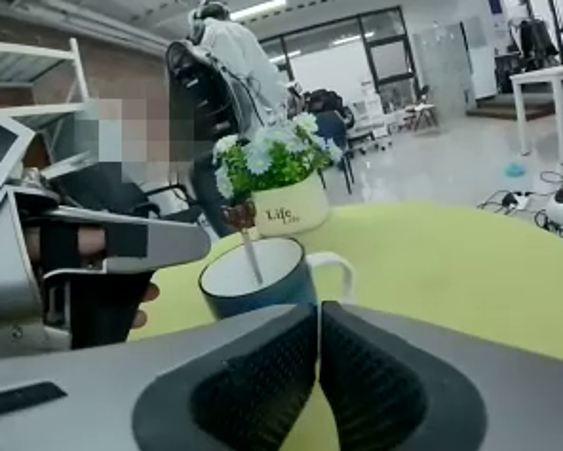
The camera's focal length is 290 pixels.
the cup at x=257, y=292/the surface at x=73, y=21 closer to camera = The cup at x=257, y=292.
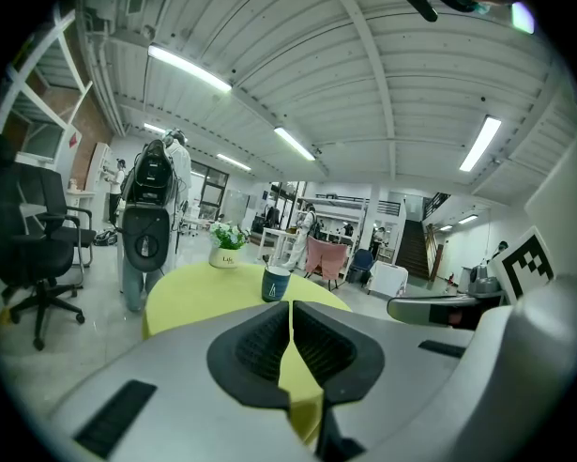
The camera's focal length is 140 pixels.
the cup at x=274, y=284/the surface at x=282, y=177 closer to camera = The cup at x=274, y=284.
